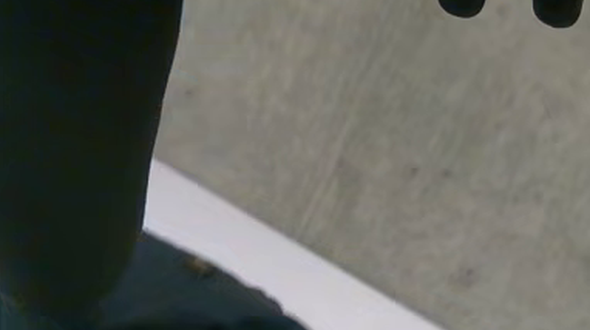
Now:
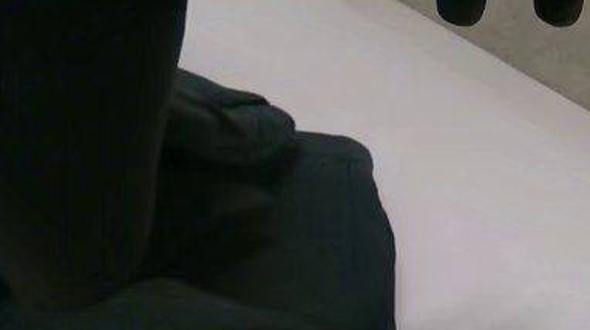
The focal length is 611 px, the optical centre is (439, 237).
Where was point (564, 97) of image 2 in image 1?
[204, 189]
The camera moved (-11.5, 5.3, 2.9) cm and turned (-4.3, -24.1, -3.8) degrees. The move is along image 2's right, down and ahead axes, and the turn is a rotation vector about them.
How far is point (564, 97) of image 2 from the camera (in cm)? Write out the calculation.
Match in image 1: (204, 189)
Lens distortion: small
With the camera's turn undone = (204, 189) rotated by (4.3, 24.1, 3.8) degrees = (476, 140)
Parallax in x = 476 − 564 = -88 px
Pixels from centre = 476 − 439 = 37 px
Depth = (focal length × move right − pixels from centre × move ahead) ÷ parallax = (611 × (-11.5) − 37 × 2.9) ÷ (-88) = (-7026.5 − 107.3) ÷ (-88) = -7133.8 ÷ (-88) = 81.1 cm
